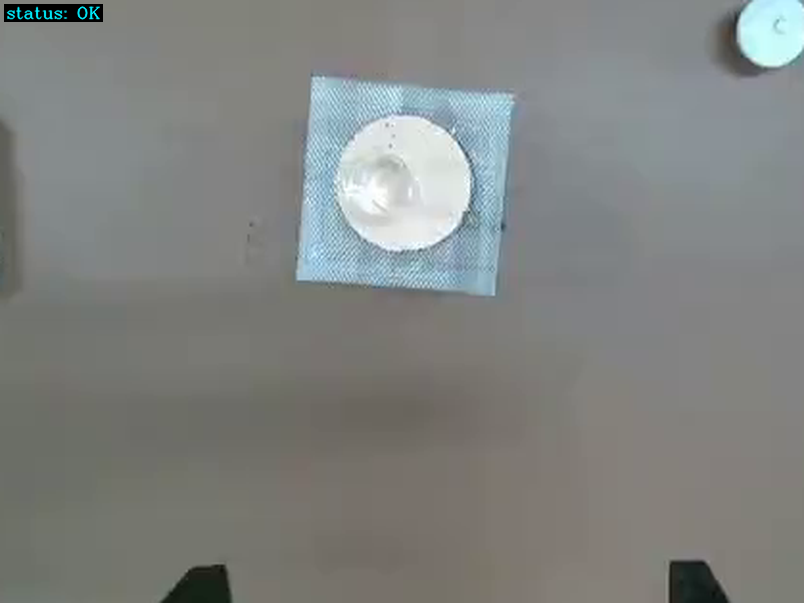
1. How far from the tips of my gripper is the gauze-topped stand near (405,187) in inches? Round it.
13
